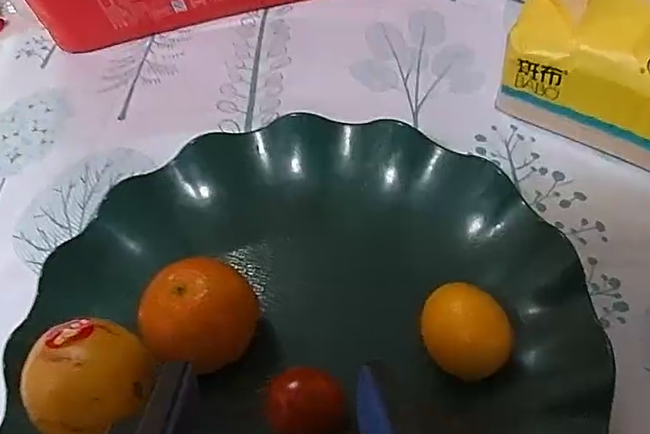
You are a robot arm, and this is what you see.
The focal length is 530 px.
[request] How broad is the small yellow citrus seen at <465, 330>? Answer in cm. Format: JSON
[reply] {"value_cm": 3.0}
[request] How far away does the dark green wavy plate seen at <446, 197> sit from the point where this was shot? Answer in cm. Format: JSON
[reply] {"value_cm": 21.3}
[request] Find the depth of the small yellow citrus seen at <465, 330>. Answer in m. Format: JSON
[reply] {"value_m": 0.167}
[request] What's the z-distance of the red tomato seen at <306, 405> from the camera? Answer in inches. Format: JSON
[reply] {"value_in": 6.6}
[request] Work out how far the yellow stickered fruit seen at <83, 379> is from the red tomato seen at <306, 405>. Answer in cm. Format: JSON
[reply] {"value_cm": 7.6}
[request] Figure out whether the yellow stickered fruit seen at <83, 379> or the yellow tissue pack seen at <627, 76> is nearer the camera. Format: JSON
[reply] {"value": "yellow stickered fruit"}
